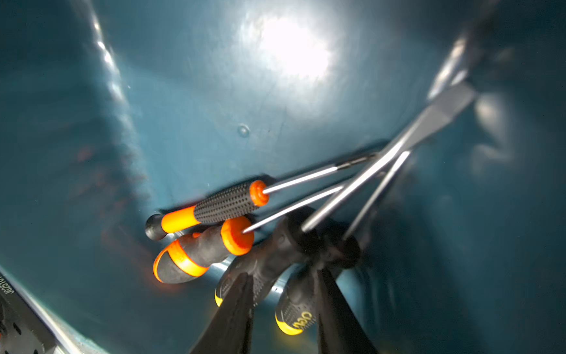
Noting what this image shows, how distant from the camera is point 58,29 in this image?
0.071 m

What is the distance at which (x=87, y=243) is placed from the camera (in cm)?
11.3

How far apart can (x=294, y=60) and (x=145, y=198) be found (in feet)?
0.377

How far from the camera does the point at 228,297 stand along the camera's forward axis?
0.270 feet

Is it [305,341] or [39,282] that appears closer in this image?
[39,282]

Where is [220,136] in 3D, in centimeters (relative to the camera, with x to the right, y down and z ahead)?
(-2.7, -1.7, 9.4)

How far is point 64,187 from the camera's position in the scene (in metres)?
0.098

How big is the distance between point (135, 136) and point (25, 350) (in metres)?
0.292

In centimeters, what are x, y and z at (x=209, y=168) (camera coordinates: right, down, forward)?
(-3.6, -0.4, 10.7)

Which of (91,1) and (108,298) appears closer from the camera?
(91,1)

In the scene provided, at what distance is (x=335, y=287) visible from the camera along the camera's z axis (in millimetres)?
87

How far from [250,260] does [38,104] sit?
4.16 inches

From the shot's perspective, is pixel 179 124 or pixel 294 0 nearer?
pixel 294 0

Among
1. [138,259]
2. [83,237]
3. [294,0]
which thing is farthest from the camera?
[138,259]

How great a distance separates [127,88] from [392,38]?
0.102m

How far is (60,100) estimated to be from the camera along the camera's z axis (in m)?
0.082

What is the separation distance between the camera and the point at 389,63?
2.48 inches

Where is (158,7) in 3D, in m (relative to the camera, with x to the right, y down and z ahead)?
(-0.042, -0.053, 0.070)

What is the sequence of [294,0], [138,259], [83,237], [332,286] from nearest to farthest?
[294,0]
[332,286]
[83,237]
[138,259]

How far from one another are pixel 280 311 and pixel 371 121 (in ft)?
0.362

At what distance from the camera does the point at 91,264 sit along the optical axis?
116 millimetres

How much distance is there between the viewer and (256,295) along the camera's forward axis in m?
0.121
